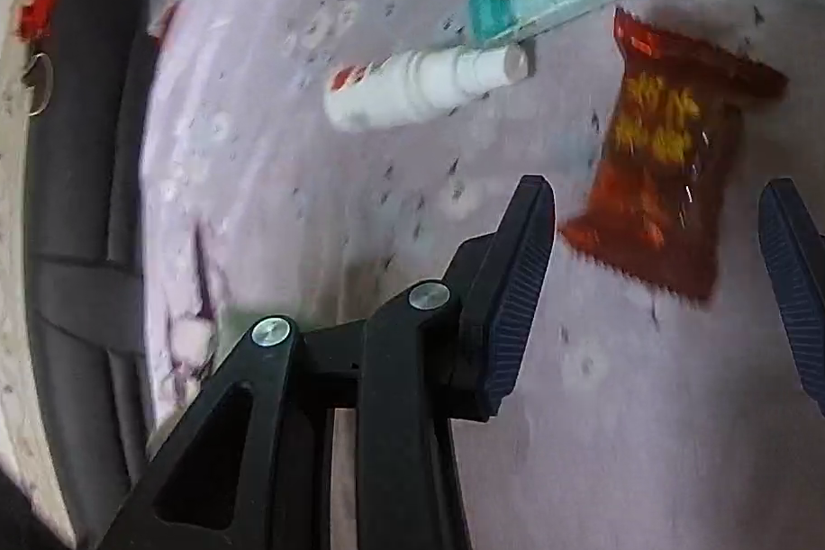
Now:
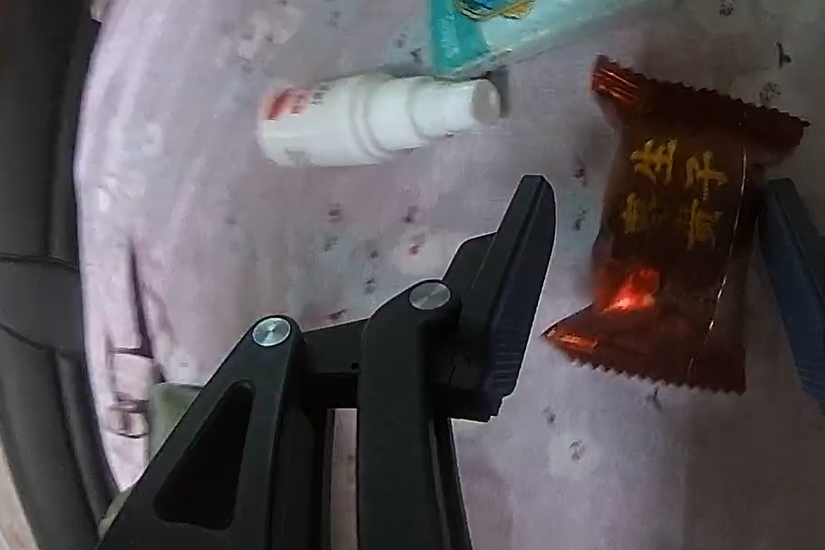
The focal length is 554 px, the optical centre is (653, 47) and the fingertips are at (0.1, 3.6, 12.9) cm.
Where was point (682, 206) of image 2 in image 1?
[659, 126]
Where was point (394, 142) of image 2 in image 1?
[442, 101]
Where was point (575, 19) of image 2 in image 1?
out of view
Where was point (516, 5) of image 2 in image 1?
out of view
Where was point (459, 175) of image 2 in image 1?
[494, 130]
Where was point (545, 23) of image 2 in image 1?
out of view
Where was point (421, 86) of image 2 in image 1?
[464, 54]
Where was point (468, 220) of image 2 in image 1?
[500, 169]
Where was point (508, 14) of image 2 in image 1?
out of view
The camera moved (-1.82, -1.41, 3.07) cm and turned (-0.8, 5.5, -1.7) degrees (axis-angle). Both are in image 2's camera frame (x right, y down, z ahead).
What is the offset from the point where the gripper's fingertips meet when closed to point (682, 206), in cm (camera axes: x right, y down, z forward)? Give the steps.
In image 1: (659, 126)
Lens distortion: small
Without the rotation = (659, 126) rotated by (0.8, -5.5, 1.7) degrees = (604, 118)
Disparity in y = 118 - 206 = -88 px
Pixels from centre = 118 - 47 = 71 px
Depth = (focal length * move down - pixels from centre * move ahead) / disparity = (554 * (-1.41) - 71 * 3.07) / (-88) = (-781.14 - 217.97) / (-88) = -999.11 / (-88) = 11.4 cm
Right of the camera = (x - centre x) * depth / focal length = (682 - 653) * 11.4 / 554 = 0.6 cm
Down from the camera = (y - centre y) * depth / focal length = (206 - 47) * 11.4 / 554 = 3.3 cm
From the fingertips = (right, down, depth) - fingertips = (0.6, 3.3, 11.4) - (0.1, 3.6, 12.9) = (0.5, -0.3, -1.5) cm
Would the fingertips close on that exact spot? yes
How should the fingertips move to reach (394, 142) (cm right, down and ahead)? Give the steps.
In image 1: (442, 101)
Lens distortion: too large to triangulate
Depth ~ 15.5 cm
Right of the camera ~ -7.9 cm
Down from the camera ~ 2.9 cm
From the fingertips = (right, down, depth) - fingertips = (-7.9, 2.9, 15.5) - (0.1, 3.6, 12.9) = (-8.0, -0.7, 2.6) cm
Would the fingertips close on that exact spot? no
